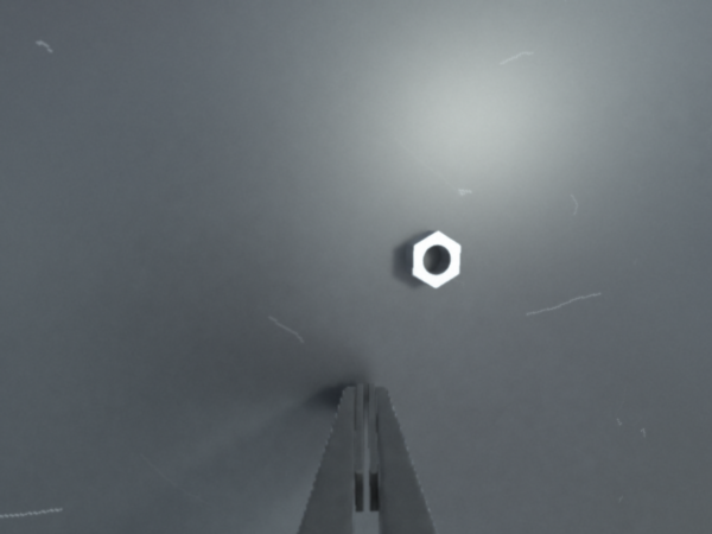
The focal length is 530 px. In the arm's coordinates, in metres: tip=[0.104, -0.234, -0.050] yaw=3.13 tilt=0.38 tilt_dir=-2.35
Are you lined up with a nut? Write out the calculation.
Nut: pixel (445, 262)
Going straight down, the gripper lands at: (361, 395)
Offset right in the image ~ 0.018 m
Offset up in the image ~ 0.027 m
Image right, in the arm's axes = (cos(yaw), sin(yaw)) = (cos(3.13), sin(3.13)) = (-1.000, 0.012)
Image up, in the arm's axes = (-sin(yaw), cos(yaw)) = (-0.012, -1.000)
Move = offset right * image right + offset up * image up = 0.018 * (-1.000, 0.012) + 0.027 * (-0.012, -1.000) = (-0.018, -0.027) m
Target = tip + move = (0.104, -0.234) + (-0.018, -0.027) = (0.086, -0.261) m
Length of the move = sqrt((-0.018)**2 + (-0.027)**2) = 0.032 m
Lined up (within 0.02 m)? 0.032 >= 0.02, so no
